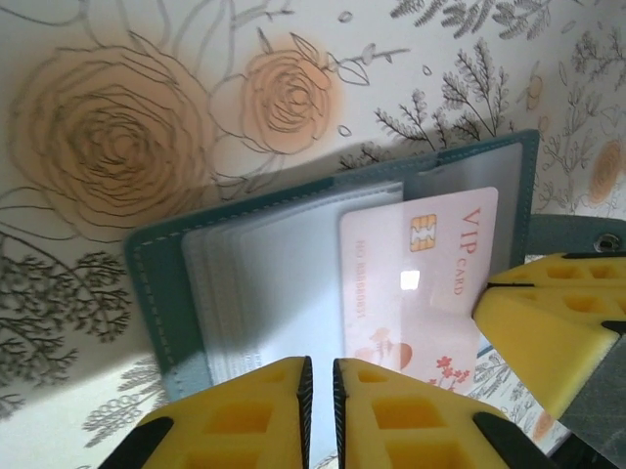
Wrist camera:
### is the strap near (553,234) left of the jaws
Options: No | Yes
No

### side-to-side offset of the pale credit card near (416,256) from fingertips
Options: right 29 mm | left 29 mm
right 29 mm

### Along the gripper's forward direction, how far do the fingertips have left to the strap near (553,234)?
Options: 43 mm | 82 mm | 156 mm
82 mm

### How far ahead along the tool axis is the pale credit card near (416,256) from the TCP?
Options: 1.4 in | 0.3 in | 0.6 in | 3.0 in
1.4 in

